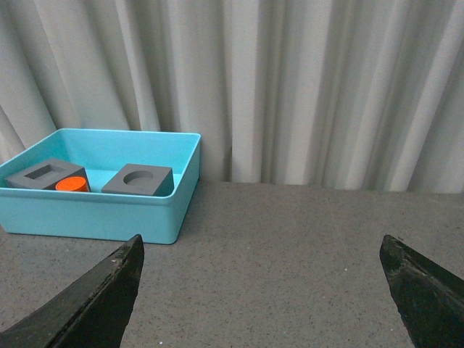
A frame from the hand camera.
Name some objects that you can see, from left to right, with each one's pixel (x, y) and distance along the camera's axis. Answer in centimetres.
1. gray block: [45, 175]; 52.6 cm
2. orange cylinder: [75, 183]; 47.6 cm
3. light blue plastic bin: [94, 214]; 44.5 cm
4. gray block: [132, 179]; 51.4 cm

